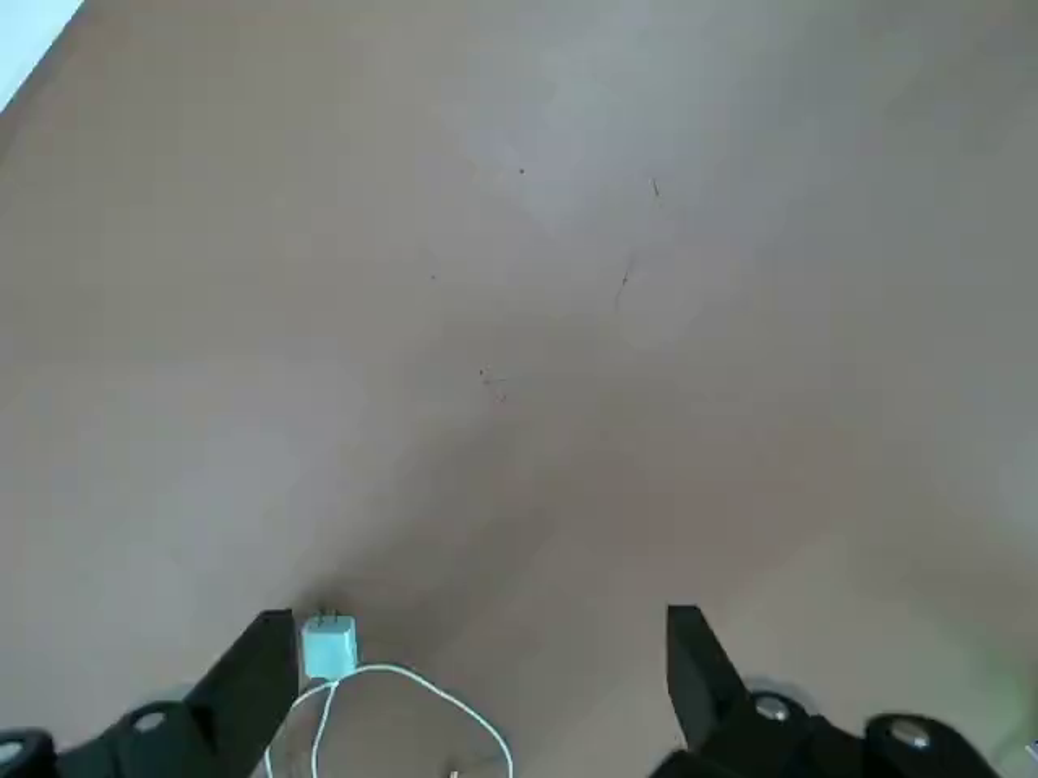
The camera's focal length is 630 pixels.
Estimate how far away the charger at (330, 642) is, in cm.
53.0
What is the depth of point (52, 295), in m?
0.489
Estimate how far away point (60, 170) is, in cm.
46.7
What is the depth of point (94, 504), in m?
0.530
